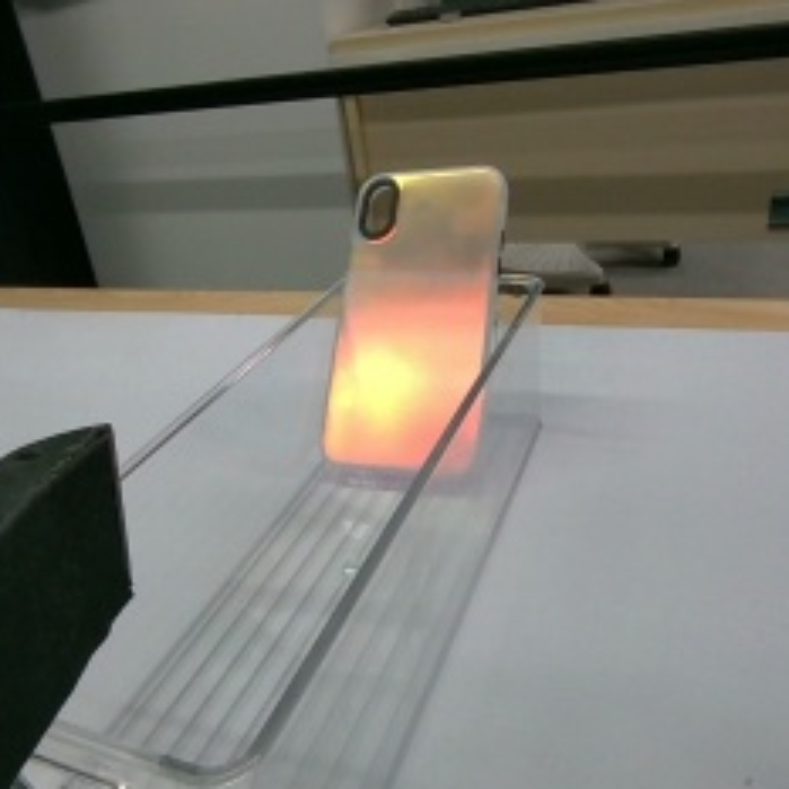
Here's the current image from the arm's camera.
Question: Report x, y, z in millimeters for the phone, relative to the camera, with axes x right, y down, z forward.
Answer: 11, -57, 339

